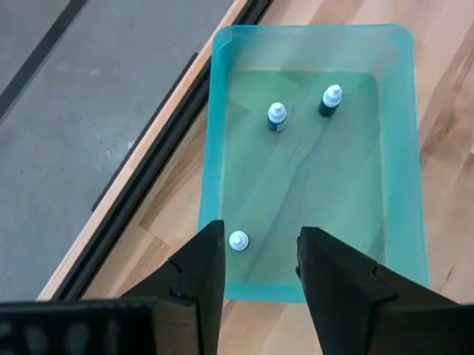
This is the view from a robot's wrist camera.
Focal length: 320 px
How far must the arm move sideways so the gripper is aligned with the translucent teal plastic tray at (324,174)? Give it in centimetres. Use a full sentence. Measured sideways from the fingers, the position of the translucent teal plastic tray at (324,174) is 8.3 centimetres to the right.
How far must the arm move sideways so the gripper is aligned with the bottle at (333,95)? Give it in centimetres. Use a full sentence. Measured sideways from the fingers, the position of the bottle at (333,95) is 8.5 centimetres to the right.
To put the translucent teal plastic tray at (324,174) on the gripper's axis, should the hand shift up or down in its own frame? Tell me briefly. It's down.
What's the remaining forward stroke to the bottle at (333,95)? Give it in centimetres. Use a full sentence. In the gripper's forward direction, the gap from the tips to the bottle at (333,95) measures 22.8 centimetres.
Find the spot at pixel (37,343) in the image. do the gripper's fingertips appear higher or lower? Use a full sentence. In the image, the gripper's fingertips appear higher than the spot at pixel (37,343).
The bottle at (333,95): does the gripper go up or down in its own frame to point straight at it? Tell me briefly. It's up in the gripper's frame.
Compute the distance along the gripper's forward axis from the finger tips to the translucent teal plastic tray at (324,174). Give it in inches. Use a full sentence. The translucent teal plastic tray at (324,174) lies ahead of the gripper tips, along the gripper axis, by 8.9 inches.
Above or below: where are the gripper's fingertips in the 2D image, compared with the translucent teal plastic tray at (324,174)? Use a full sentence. The gripper's fingertips appear below the translucent teal plastic tray at (324,174) in the 2D image.
